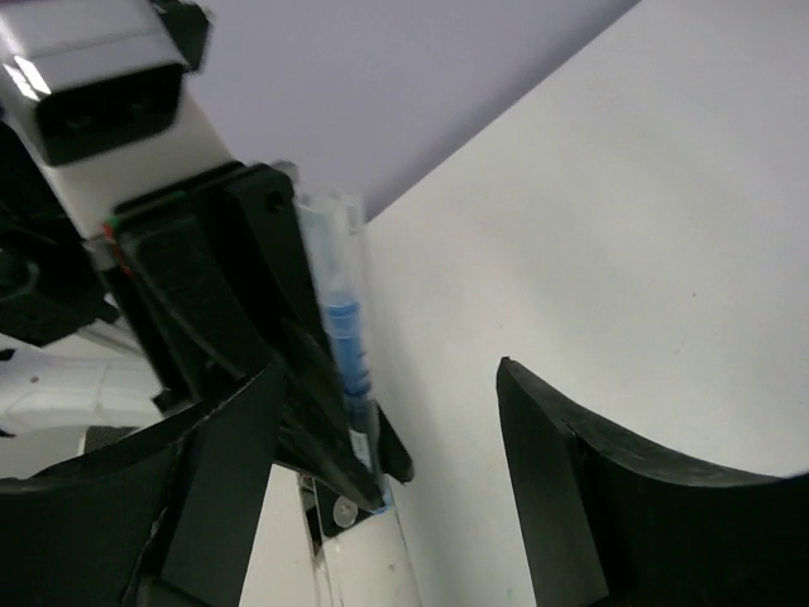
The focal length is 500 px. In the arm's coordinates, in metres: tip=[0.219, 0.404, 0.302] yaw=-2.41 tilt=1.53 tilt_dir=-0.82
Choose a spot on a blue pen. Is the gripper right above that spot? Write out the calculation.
Blue pen: at (333, 220)
Where the gripper would land: (389, 371)
Offset right in the picture: about 0.019 m, ignoring height (the point only appears left of the landing spot because of the viewpoint)
Offset up in the picture: about 0.010 m
Picture right, in the arm's axes = (cos(yaw), sin(yaw)) = (cos(-2.41), sin(-2.41)) = (-0.744, -0.668)
Picture up, in the arm's axes = (-sin(yaw), cos(yaw)) = (0.668, -0.744)
Move = offset right * picture right + offset up * picture up = 0.019 * (-0.744, -0.668) + 0.010 * (0.668, -0.744) = (-0.007, -0.020) m
Target = tip + move = (0.219, 0.404) + (-0.007, -0.020) = (0.212, 0.384) m
Distance to move = sqrt((-0.007)^2 + (-0.020)^2) = 0.021 m
Lined up (within 0.02 m)? 0.021 >= 0.02, so no
